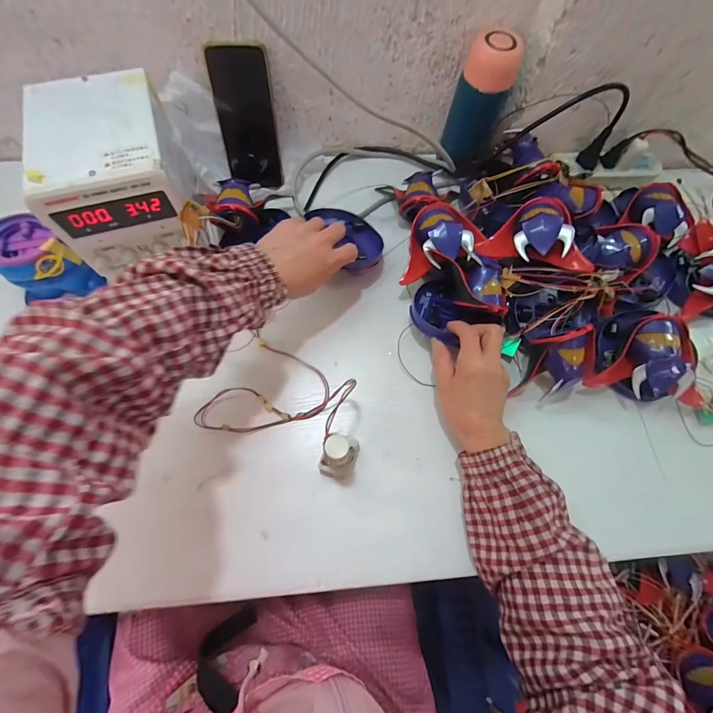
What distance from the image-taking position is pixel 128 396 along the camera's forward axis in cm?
21.8

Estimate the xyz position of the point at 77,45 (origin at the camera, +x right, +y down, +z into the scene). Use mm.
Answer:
(-330, -367, 412)

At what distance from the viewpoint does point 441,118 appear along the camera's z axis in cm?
52.3

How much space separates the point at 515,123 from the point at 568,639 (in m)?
0.609

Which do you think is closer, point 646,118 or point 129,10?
point 129,10

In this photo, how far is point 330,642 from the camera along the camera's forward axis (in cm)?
46.5

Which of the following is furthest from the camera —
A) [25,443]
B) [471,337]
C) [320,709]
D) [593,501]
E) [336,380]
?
[593,501]

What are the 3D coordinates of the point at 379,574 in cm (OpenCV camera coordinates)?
(2.3, 21.9, 35.0)

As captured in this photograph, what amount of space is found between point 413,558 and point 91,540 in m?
0.286

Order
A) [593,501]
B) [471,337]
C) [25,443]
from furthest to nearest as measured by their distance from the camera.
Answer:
[593,501] > [471,337] > [25,443]

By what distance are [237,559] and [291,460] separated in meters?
0.107

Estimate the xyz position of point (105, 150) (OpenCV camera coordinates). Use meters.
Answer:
(-0.246, -0.202, 0.342)

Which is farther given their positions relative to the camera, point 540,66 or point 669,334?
point 540,66

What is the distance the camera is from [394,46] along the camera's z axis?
436 mm

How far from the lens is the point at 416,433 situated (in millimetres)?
404

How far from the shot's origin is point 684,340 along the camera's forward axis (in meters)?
0.385

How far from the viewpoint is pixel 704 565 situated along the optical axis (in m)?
0.492

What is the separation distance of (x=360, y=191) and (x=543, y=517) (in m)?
0.481

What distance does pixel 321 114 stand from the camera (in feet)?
1.660

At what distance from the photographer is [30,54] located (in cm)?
41.4

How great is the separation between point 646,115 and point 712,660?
72.5cm

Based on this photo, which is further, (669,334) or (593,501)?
(593,501)

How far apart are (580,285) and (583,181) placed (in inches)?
8.12
